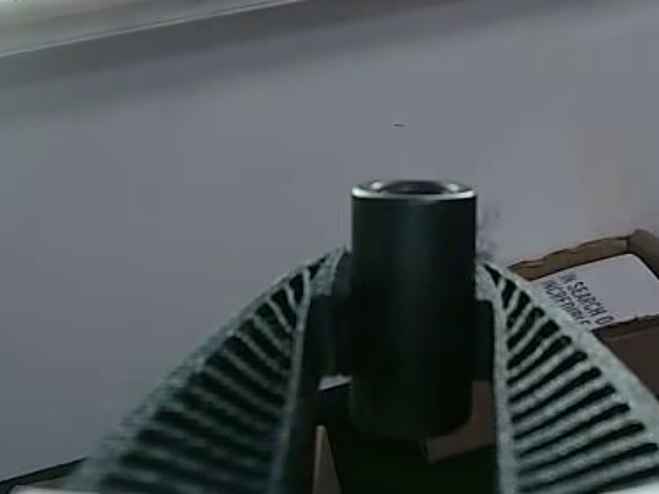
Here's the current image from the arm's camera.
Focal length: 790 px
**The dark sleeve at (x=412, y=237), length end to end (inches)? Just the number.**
1.6

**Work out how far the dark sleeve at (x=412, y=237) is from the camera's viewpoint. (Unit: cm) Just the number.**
12.2

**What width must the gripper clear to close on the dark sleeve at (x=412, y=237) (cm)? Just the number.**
2.2

